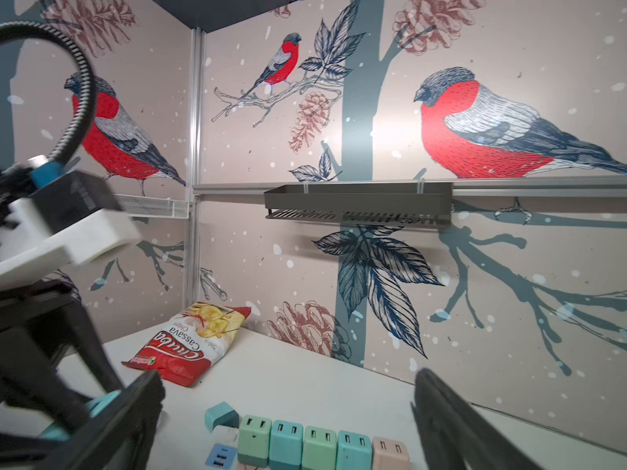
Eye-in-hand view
### Check whether the distance from the camera to the surface at [125, 67] is below 21 inches. (Y/N)
N

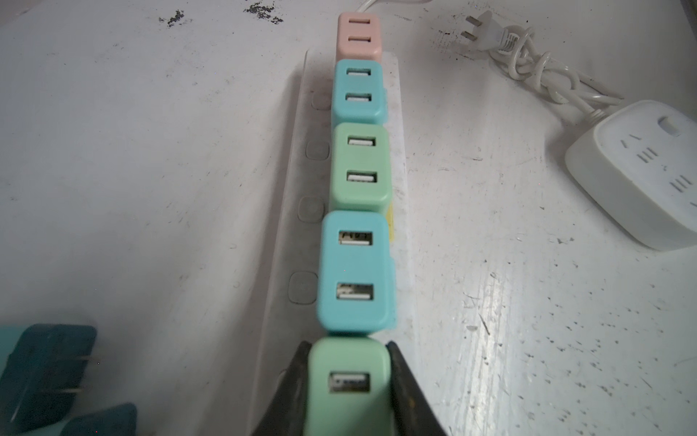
### Check whether the distance from the camera to the surface at [360, 274] is below 1.7 inches. (Y/N)
N

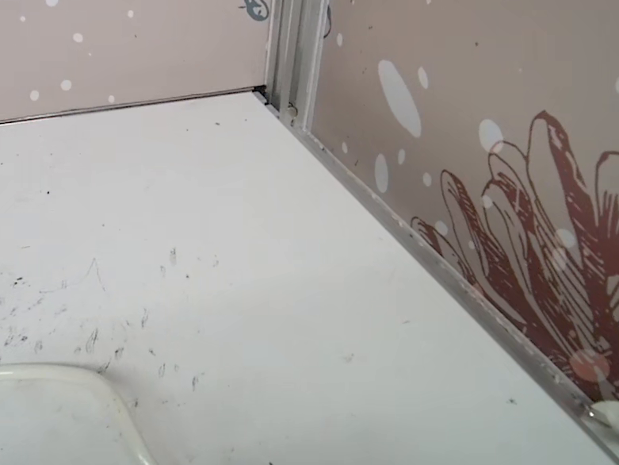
### Check whether the distance from the camera to the surface at [32, 44] is below 9 inches. (Y/N)
N

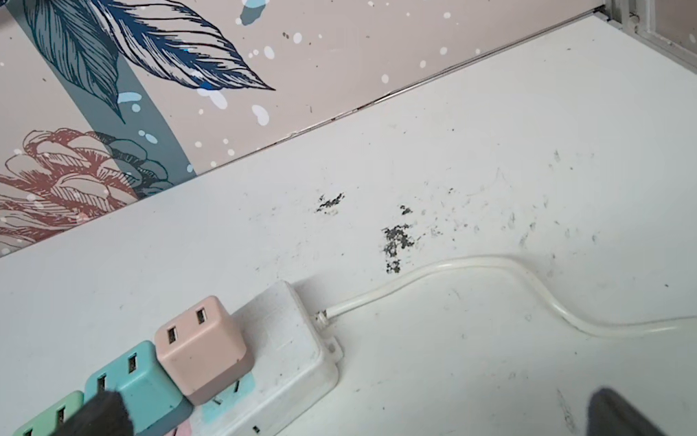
### Check whether the distance from the camera to the surface at [277, 294] is below 30 inches. (Y/N)
Y

